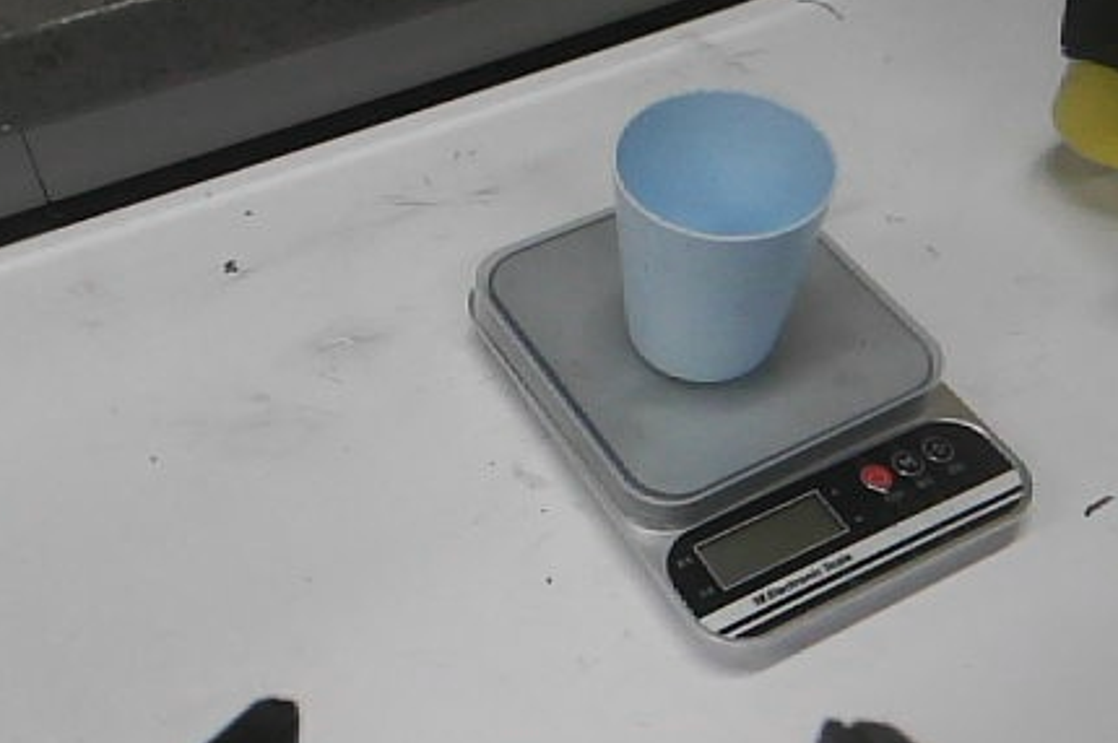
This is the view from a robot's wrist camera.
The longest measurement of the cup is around 10.1 cm.
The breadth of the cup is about 6.5 cm.
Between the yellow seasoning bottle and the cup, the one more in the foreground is the cup.
